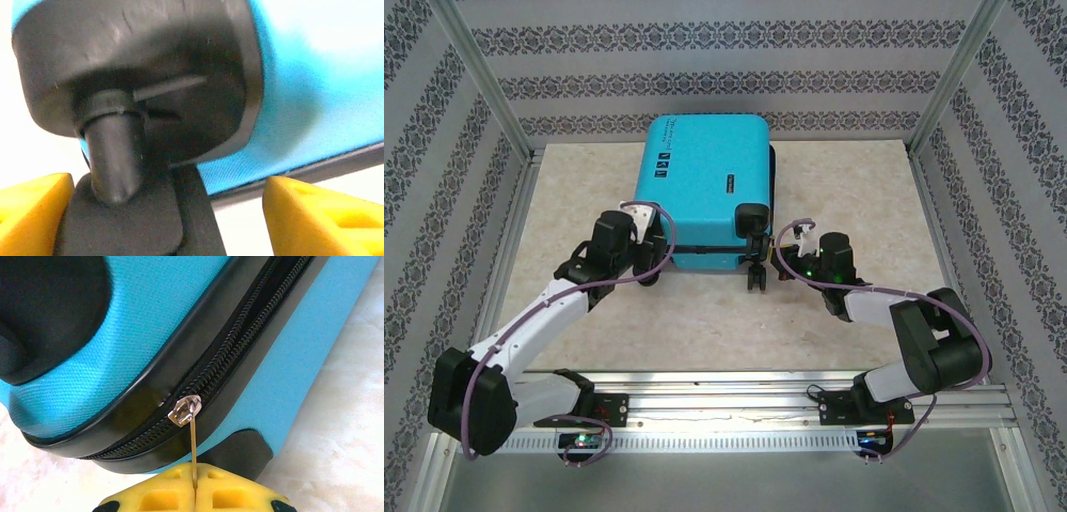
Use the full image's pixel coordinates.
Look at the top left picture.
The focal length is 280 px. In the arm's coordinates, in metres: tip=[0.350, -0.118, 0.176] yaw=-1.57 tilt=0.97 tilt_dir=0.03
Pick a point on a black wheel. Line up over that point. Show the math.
Black wheel: at (125, 198)
Spot straight below the gripper: (169, 189)
Gap right in the image ~ -0.009 m
Gap up in the image ~ -0.006 m
Image right, in the arm's axes = (cos(yaw), sin(yaw)) = (cos(-1.57), sin(-1.57)) = (0.001, -1.000)
Image up, in the arm's axes = (-sin(yaw), cos(yaw)) = (1.000, 0.001)
Move = gap right * image right + gap up * image up = -0.009 * (0.001, -1.000) + (-0.006) * (1.000, 0.001) = (-0.006, 0.009) m
Goal = tip + move = (0.350, -0.118) + (-0.006, 0.009) = (0.344, -0.109) m
Length of the move = sqrt((-0.006)**2 + 0.009**2) = 0.011 m
Already lined up (within 0.02 m)? 0.011 < 0.02, so yes
